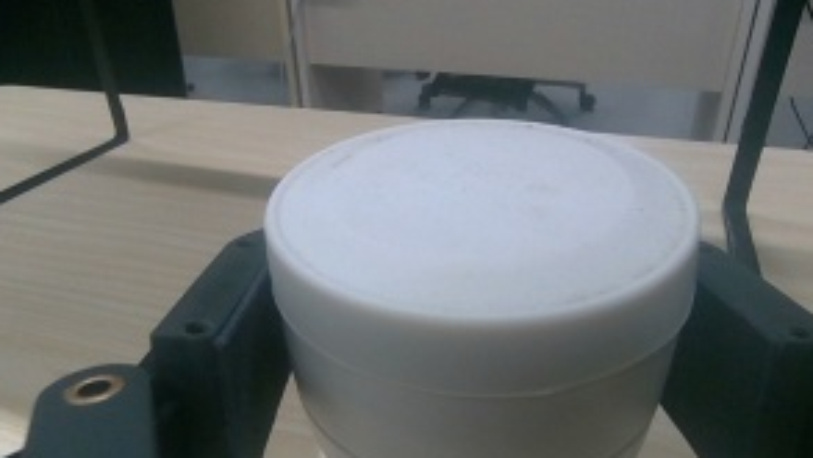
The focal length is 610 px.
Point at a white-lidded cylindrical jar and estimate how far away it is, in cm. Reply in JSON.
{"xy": [481, 309], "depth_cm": 6.0}
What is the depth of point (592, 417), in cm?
6.7
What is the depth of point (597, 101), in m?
1.796
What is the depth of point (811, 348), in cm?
6.8
